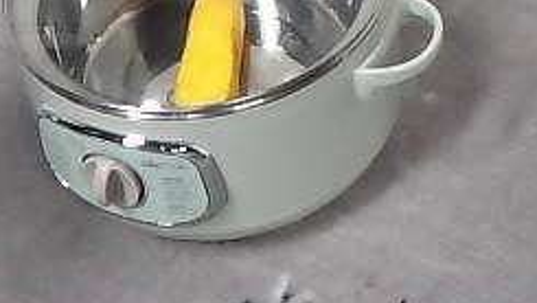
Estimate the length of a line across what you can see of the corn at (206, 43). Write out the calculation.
Physical size ≈ 4.0 cm
Opposite edges: (185, 41), (246, 48)
Size in pixels = √((246 - 185)² + (48 - 41)²) = 61 px
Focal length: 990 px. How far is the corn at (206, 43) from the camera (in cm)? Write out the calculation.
Distance = focal length · physical size / size in pixels = 990 · 4.0 / 61 = 64.9 cm
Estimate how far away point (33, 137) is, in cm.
70.3
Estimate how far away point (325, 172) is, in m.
0.590
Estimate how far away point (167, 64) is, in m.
0.691
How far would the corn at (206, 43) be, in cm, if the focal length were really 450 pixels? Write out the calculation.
Distance = focal length · physical size / size in pixels = 450 · 4.0 / 61 = 29.5 cm
